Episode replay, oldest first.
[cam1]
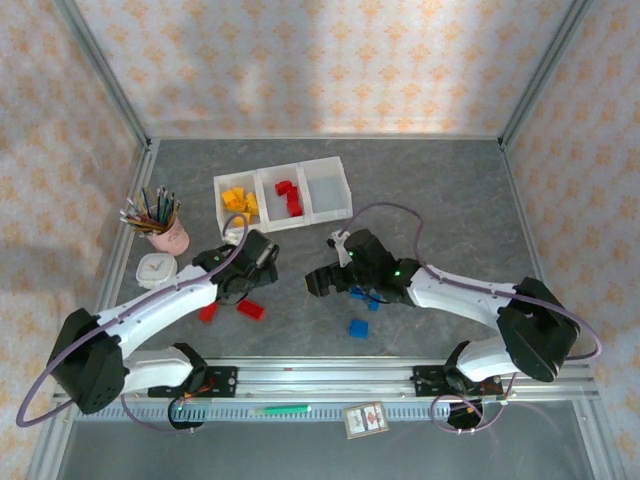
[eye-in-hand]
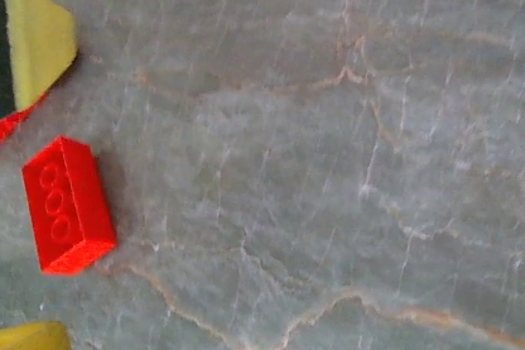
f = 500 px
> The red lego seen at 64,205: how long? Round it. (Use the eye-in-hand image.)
7 cm
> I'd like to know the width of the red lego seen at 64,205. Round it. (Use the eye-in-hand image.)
4 cm
